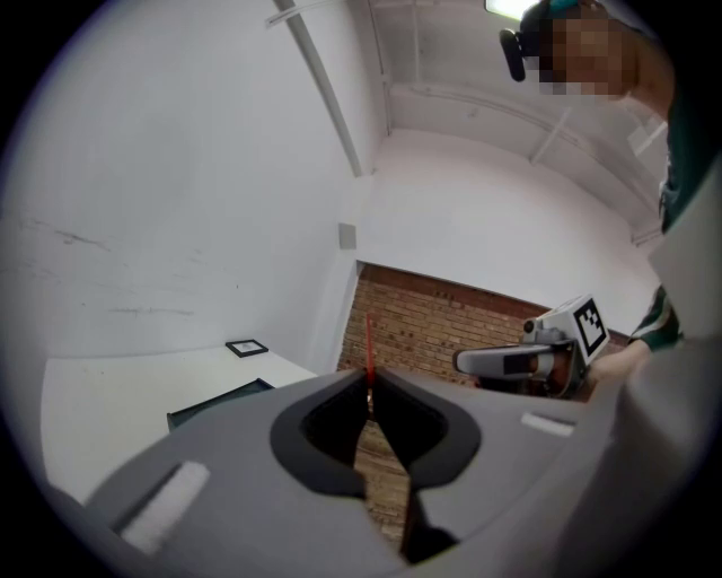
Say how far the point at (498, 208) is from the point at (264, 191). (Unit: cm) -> 169.3cm
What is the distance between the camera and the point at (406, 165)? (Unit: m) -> 1.380m
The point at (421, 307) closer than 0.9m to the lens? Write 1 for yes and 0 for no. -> 0
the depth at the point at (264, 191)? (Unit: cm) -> 58.3cm
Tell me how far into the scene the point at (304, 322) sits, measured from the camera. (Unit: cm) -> 112.2cm
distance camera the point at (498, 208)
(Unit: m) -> 1.157m
